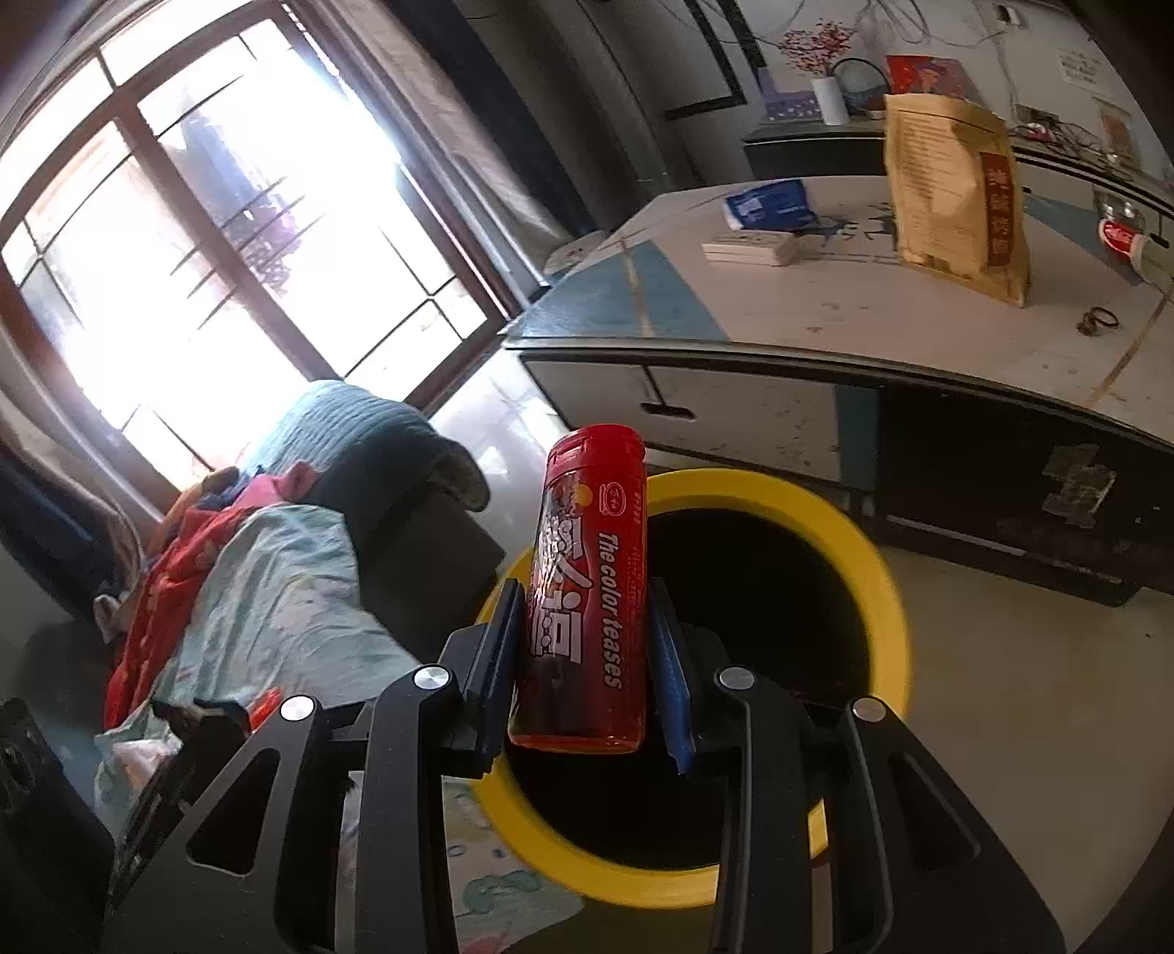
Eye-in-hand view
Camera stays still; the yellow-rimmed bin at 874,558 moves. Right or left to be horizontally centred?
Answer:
left
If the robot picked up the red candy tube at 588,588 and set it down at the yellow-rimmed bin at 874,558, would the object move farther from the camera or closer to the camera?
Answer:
farther
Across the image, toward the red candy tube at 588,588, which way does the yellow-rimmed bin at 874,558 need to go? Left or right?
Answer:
left
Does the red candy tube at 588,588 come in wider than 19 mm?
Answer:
yes
